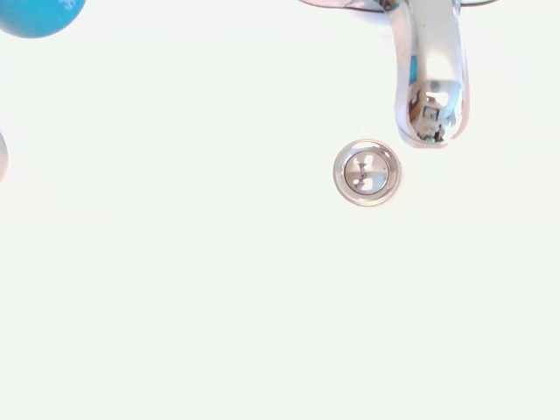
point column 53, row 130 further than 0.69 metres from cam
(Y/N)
N

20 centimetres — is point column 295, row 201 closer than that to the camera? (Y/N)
N

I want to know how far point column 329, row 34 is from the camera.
About 47 centimetres

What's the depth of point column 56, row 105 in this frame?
About 47 centimetres

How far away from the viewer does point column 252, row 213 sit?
About 46 centimetres

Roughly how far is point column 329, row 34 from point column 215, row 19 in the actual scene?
About 10 centimetres

